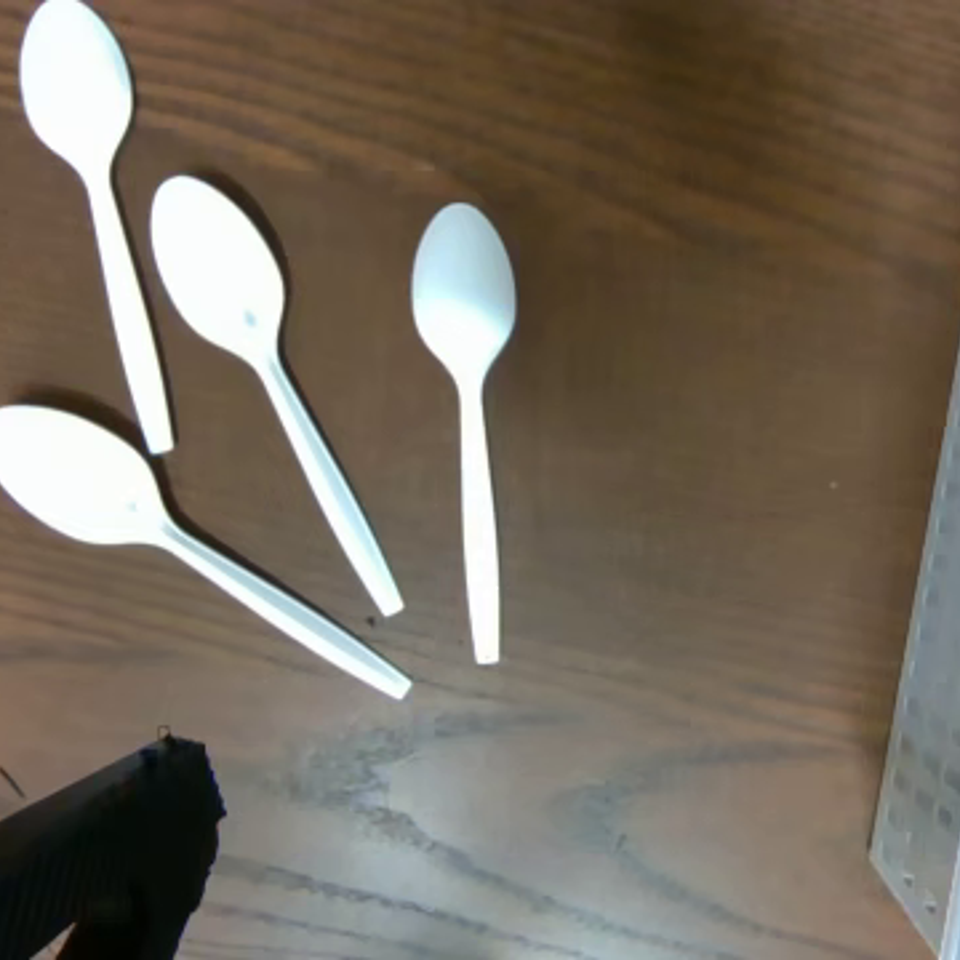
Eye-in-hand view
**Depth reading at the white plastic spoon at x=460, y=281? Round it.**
The distance between the camera and the white plastic spoon at x=460, y=281 comes out to 0.32 meters.

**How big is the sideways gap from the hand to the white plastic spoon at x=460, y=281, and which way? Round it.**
The left/right gap between the gripper fingers and the white plastic spoon at x=460, y=281 measures 0.06 meters left.

